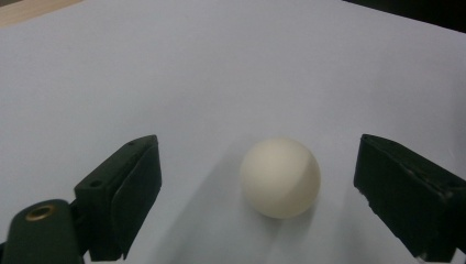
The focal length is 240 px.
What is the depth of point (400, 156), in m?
0.076
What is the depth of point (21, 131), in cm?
15.5
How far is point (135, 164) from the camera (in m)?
0.075
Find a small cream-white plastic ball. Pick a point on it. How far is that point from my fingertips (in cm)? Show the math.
Where the fingertips would meet: pixel (253, 148), depth ≈ 11.4 cm
Small cream-white plastic ball: pixel (280, 177), depth ≈ 10.5 cm
Ahead = object depth − fingertip depth = 10.5 − 11.4 = -0.9 cm
Right of the fingertips ≈ 1.1 cm
Down from the fingertips ≈ 1.3 cm
Total distance = √(ahead² + right² + down²) = √((-0.9)² + 1.1² + 1.3²) = 1.9 cm
